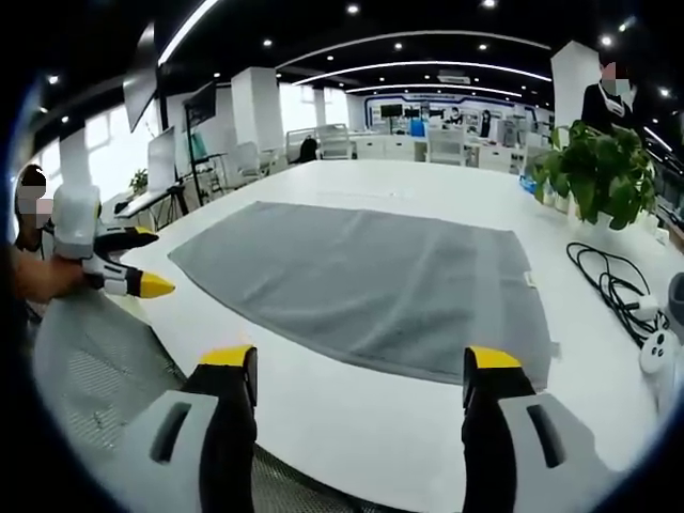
> Between the spot at pixel <369, 127> and the spot at pixel <394, 161>, which is further from where the shot was taken?
A: the spot at pixel <394, 161>
B: the spot at pixel <369, 127>
B
> As seen in the photo, which lies farther from the camera: the spot at pixel <248, 309> or the spot at pixel <429, 348>?
A: the spot at pixel <429, 348>
B: the spot at pixel <248, 309>
B
> What distance separates the spot at pixel <252, 103> from the camera?
A: 16441 millimeters
B: 3415 millimeters
C: 36075 millimeters
D: 7493 millimeters
B
> Roughly how far is the spot at pixel <420, 104> from the spot at pixel <485, 319> in the actual scene?
A: 13487 millimeters
B: 27266 millimeters
C: 6671 millimeters
D: 55122 millimeters
C
> What's the range from the camera to the spot at pixel <420, 104>?
A: 5144 millimeters
B: 9501 millimeters
A
> how about the spot at pixel <485, 319>, is it farther than 500 millimeters from the camera
A: Yes
B: No
B
